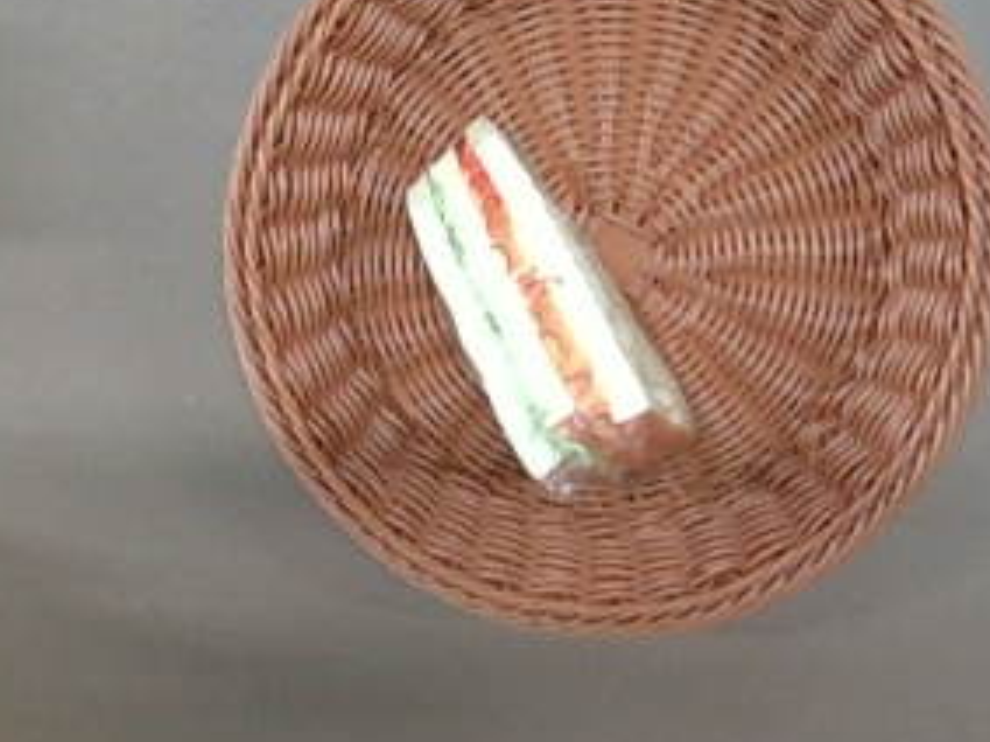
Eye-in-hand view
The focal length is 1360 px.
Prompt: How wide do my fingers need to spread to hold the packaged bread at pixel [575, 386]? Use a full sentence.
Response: To fit around the packaged bread at pixel [575, 386], the fingers should spread 55 millimeters.

